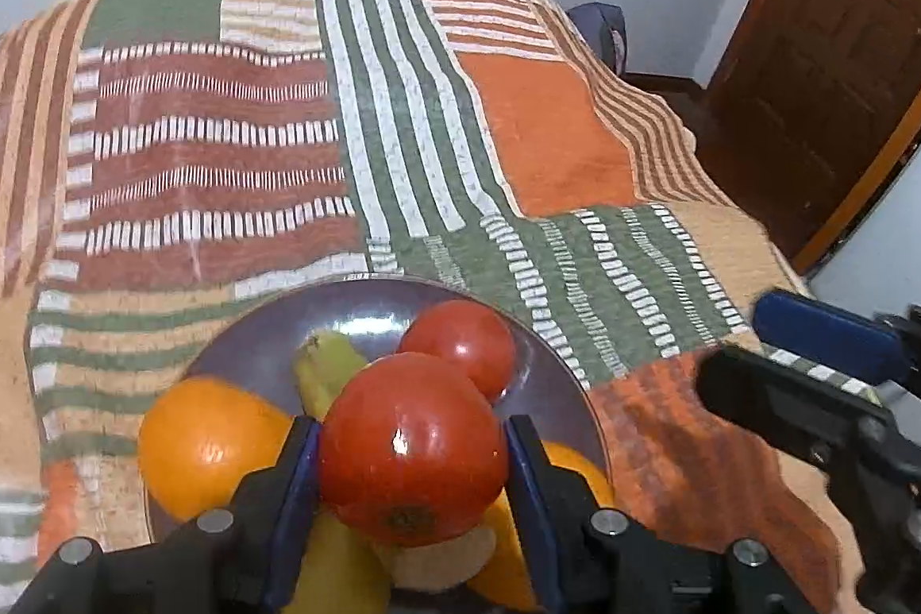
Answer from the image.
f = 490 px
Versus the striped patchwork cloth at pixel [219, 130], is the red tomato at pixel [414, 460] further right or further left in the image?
right
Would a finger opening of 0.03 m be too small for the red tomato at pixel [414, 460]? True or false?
true
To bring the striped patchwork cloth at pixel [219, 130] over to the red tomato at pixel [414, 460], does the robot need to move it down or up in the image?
down
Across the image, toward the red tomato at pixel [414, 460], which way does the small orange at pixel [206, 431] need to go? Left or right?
right
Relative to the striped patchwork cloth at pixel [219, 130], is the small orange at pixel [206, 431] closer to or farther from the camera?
closer
